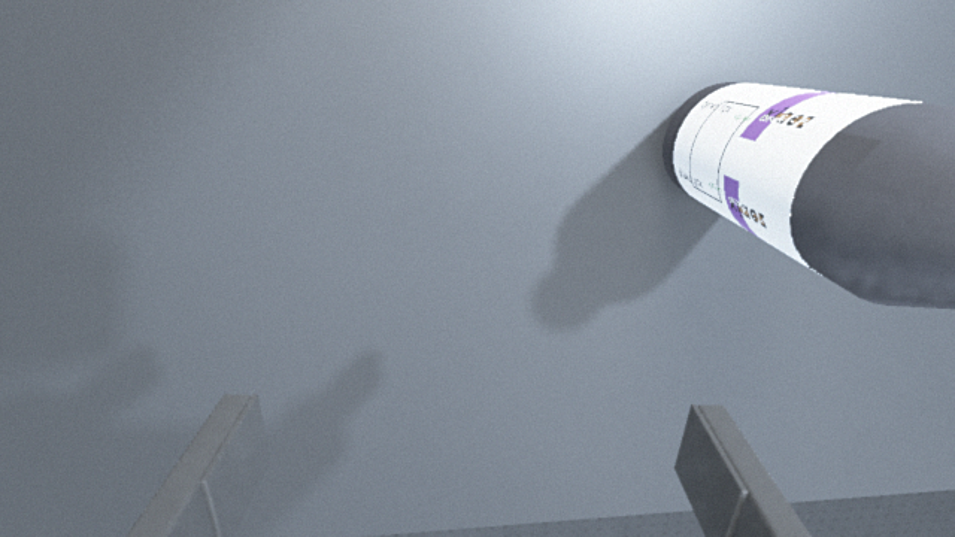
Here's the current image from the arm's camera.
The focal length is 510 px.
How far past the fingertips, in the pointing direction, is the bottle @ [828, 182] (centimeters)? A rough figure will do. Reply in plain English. In the pointing direction, the distance still to close between the jaws and the bottle @ [828, 182] is 6 centimeters.
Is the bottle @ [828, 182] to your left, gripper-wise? no
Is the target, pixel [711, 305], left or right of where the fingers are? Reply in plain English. Horizontally, pixel [711, 305] is offset from the gripper to the right.
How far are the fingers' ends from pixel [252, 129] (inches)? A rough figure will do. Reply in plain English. The distance from the fingertips to pixel [252, 129] is 8 inches.
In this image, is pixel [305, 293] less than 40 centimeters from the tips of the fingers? yes
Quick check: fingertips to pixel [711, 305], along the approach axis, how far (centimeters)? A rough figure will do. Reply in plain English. For the fingertips to be even with pixel [711, 305], the arm must advance 18 centimeters.
